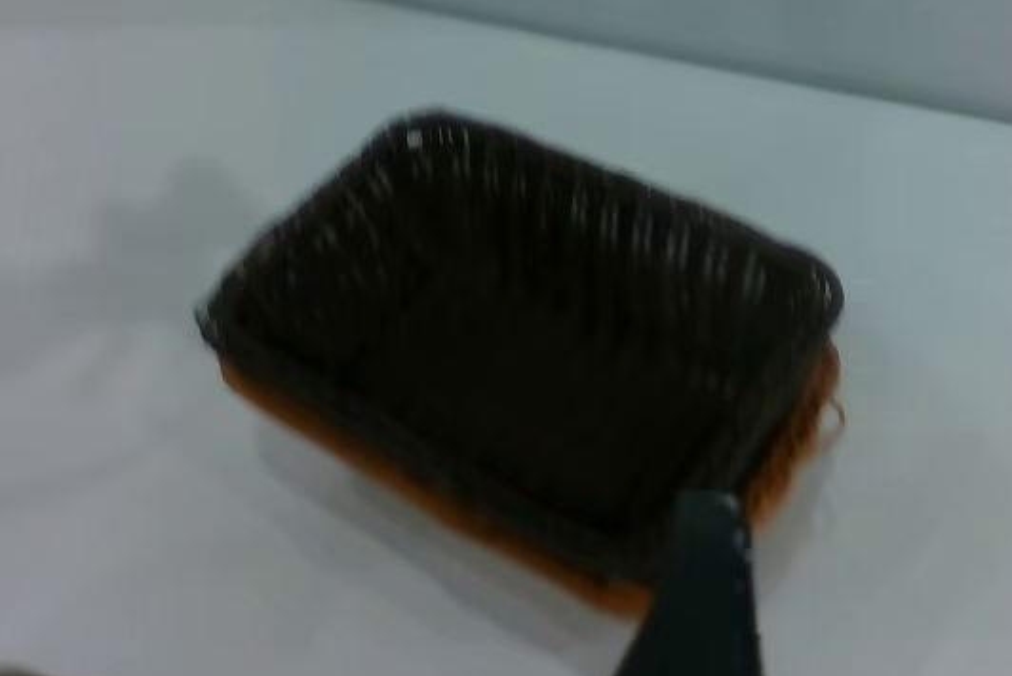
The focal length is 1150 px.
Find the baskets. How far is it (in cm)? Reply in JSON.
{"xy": [514, 339], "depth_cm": 70.2}
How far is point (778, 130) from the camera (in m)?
0.847
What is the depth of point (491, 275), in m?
0.734
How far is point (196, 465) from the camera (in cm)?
69.0
